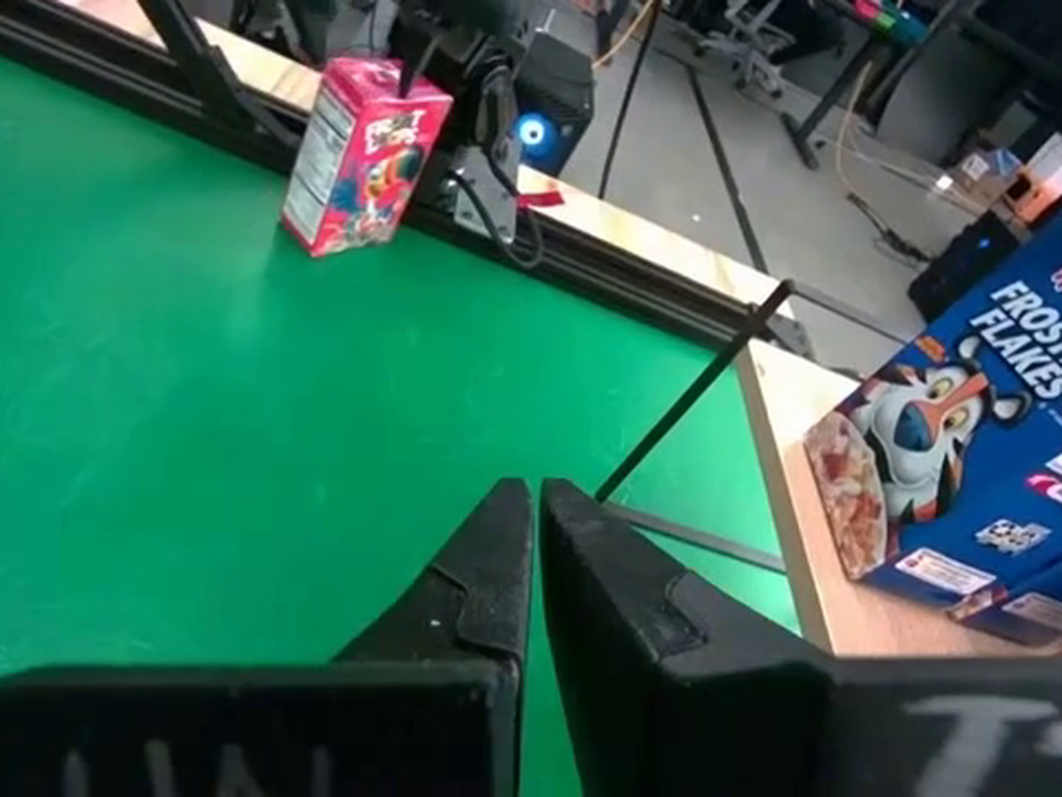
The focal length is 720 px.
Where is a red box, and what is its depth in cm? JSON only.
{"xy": [375, 129], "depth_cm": 43.0}
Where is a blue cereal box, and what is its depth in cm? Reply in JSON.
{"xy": [1003, 446], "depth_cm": 21.4}
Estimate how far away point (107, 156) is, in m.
0.470
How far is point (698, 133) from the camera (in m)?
3.740
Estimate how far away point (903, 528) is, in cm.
23.8
